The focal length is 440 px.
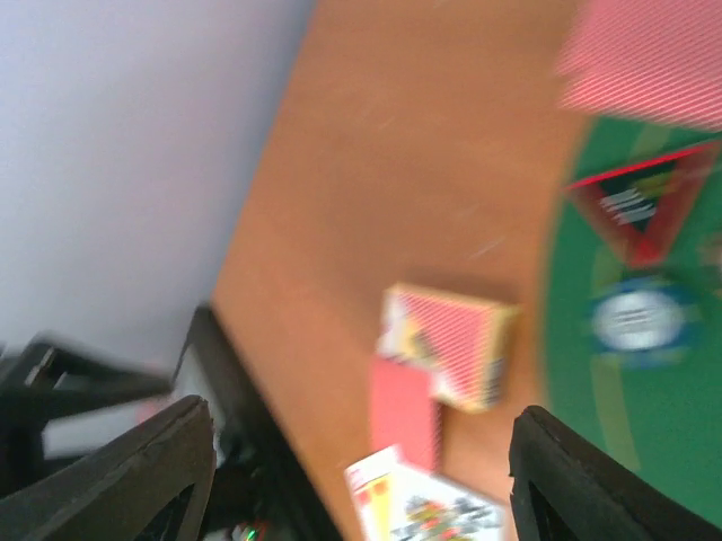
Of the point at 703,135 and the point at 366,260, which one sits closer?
the point at 703,135

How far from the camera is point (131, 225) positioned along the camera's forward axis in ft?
1.86

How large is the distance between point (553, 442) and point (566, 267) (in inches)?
7.66

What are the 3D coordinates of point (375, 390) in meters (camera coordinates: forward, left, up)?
(0.333, -0.010, -0.091)

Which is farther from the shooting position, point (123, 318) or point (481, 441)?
point (123, 318)

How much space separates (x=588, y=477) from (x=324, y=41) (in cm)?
51.3

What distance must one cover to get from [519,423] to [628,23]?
0.25 metres

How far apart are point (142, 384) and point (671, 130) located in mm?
301

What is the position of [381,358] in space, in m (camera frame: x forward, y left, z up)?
(0.323, -0.015, -0.065)

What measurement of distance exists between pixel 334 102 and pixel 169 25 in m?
0.21

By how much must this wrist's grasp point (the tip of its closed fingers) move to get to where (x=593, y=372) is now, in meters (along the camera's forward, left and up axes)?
(0.134, -0.120, -0.020)

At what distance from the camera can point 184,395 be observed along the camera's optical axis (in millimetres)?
669

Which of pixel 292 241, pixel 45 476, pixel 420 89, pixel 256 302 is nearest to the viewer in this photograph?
pixel 45 476

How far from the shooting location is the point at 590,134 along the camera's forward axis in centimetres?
24.7

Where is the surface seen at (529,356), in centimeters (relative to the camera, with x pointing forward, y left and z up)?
(25.8, -9.8, -5.1)

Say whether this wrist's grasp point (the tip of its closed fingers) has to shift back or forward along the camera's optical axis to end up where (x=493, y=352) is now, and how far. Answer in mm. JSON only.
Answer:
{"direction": "forward", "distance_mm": 166}

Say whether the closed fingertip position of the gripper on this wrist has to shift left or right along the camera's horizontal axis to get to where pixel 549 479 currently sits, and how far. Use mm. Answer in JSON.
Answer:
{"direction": "right", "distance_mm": 31}

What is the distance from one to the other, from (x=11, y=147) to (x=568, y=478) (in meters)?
0.59

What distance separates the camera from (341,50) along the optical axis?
0.46 m

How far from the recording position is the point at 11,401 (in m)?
0.20

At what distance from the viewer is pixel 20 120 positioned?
1.506ft

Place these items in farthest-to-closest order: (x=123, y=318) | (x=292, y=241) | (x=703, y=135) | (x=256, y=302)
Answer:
(x=123, y=318) → (x=256, y=302) → (x=292, y=241) → (x=703, y=135)

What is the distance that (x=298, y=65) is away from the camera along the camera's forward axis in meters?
0.52

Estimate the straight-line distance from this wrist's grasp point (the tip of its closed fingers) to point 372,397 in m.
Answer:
0.25

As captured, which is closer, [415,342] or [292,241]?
[415,342]

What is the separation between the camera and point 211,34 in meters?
0.51

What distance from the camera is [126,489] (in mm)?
63
